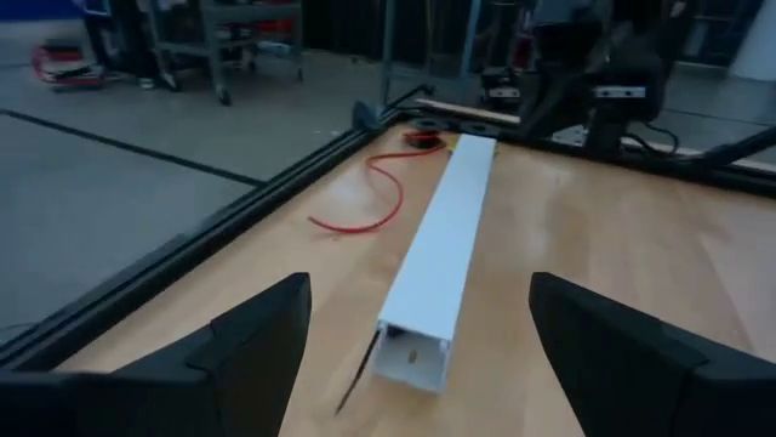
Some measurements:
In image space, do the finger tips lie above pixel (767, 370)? yes
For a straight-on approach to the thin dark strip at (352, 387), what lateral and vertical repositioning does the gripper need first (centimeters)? left by 3.7 centimeters / down by 14.5 centimeters
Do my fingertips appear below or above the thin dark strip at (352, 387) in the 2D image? above
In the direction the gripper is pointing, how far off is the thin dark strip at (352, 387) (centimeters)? 11.9 centimeters
